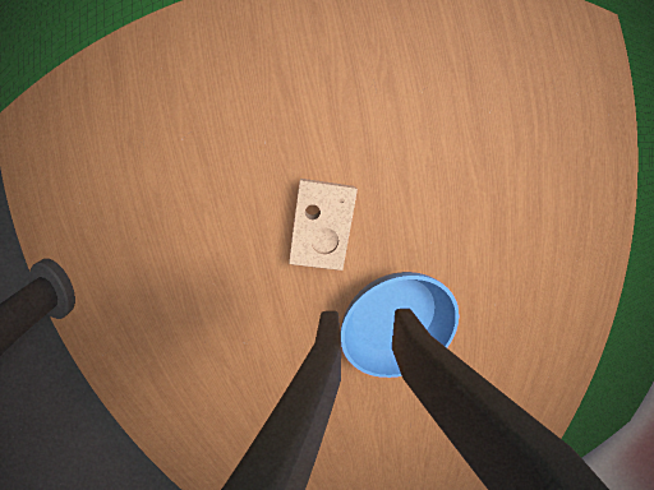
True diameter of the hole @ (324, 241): 2.7 cm
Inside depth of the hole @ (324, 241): 0.6 cm
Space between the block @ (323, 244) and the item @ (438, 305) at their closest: 2.9 cm
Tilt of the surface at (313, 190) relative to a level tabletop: 1 degree
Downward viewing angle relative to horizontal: 71 degrees
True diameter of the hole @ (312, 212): 1.5 cm
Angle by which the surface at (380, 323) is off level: 0 degrees
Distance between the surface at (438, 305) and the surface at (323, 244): 15.8 cm
